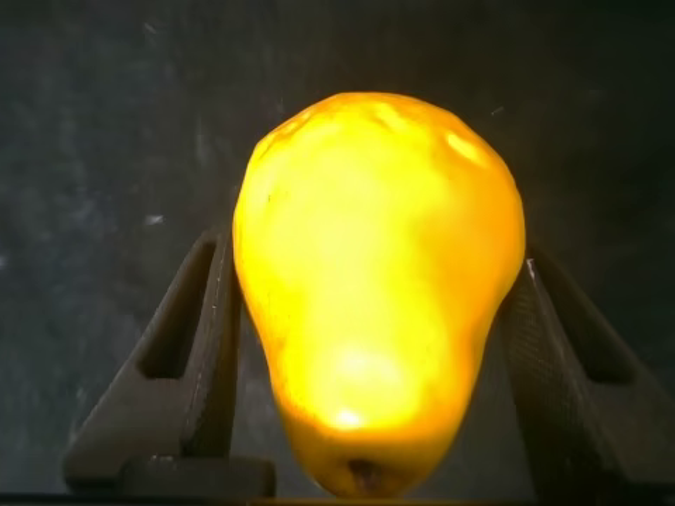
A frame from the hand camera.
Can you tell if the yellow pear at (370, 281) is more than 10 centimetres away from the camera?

no

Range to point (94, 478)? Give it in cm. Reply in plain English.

From the lens, point (94, 478) is about 6.3 centimetres away.

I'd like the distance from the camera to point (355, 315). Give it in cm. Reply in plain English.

The depth at point (355, 315) is 7.4 centimetres.

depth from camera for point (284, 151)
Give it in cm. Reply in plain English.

In camera coordinates, point (284, 151) has a depth of 8.9 centimetres.

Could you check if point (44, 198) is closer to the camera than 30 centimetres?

yes

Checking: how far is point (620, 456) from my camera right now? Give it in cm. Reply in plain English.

The estimated depth of point (620, 456) from the camera is 6.9 centimetres.

